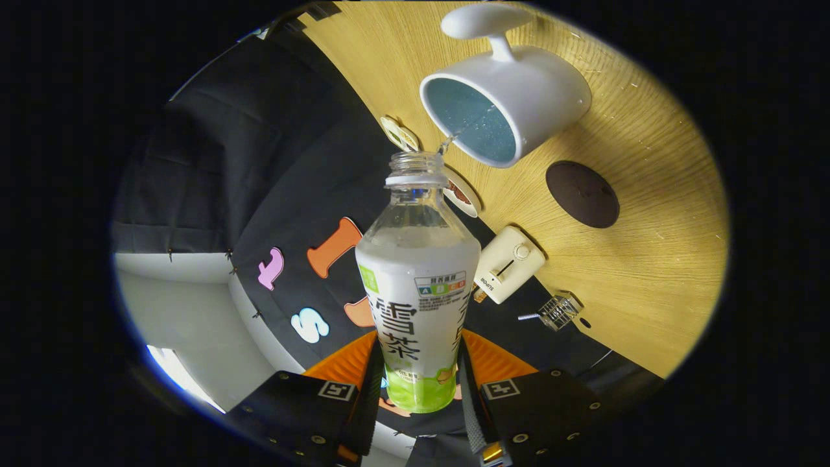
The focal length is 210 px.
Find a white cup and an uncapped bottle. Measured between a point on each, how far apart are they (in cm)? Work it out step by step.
White cup: pixel (513, 97), depth ≈ 5.7 cm
Uncapped bottle: pixel (417, 285), depth ≈ 8.3 cm
Difference in the image plane ≈ 9.1 cm
Depth difference = 8.3 − 5.7 = 2.6 cm
Distance = √(difference in the image plane² + depth difference²) = √(9.1² + 2.6²) = 9.5 cm
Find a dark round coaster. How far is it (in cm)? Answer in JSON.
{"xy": [583, 194], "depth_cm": 16.9}
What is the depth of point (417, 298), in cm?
8.5
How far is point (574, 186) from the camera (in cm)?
17.3
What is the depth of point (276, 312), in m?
0.921
